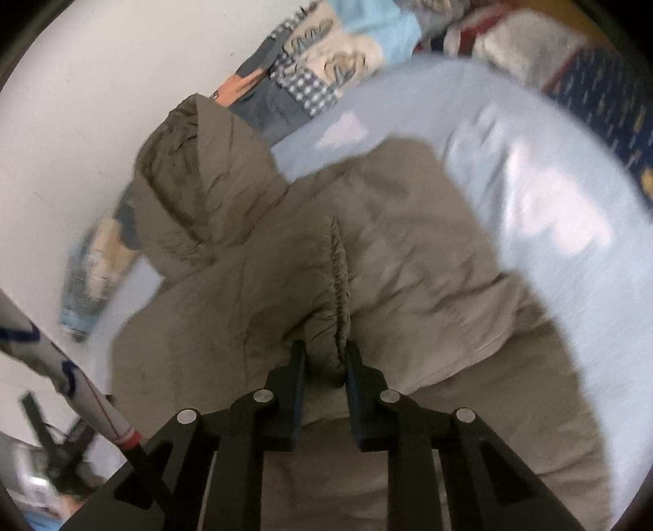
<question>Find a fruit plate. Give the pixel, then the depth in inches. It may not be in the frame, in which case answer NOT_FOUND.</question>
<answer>NOT_FOUND</answer>
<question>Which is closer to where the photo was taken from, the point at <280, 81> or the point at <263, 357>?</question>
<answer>The nearer one is the point at <263, 357>.</answer>
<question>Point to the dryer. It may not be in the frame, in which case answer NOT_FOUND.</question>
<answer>NOT_FOUND</answer>
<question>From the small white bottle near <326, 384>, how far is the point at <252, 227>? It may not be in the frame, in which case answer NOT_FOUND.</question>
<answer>NOT_FOUND</answer>
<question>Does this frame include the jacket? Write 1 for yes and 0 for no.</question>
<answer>1</answer>
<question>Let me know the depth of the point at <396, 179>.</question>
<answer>About 6.8 in from the camera.</answer>
